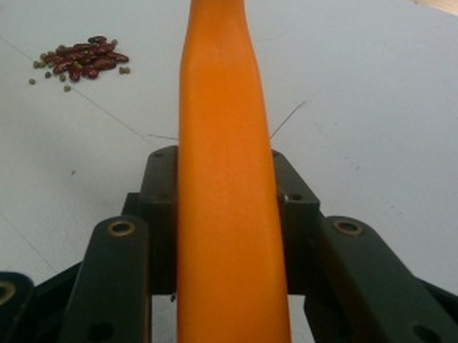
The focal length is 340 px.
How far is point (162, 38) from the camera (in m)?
0.288
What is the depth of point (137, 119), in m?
0.234
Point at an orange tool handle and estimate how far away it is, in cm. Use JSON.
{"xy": [231, 265], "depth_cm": 7.1}
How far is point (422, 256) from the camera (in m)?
0.182
